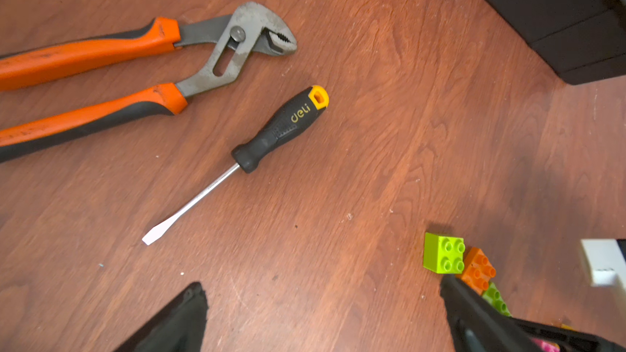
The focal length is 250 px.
In the photo, does the screwdriver at (297, 114) appear to the left of the hand? Yep.
How far forward is the screwdriver at (297, 114), measured from the fingertips along where the gripper points? 121 mm.
Say whether the arm needs to shift left or right to align with the short green brick at (443, 250). Right.
What's the range from the camera to the short green brick at (443, 250)? 237 mm.
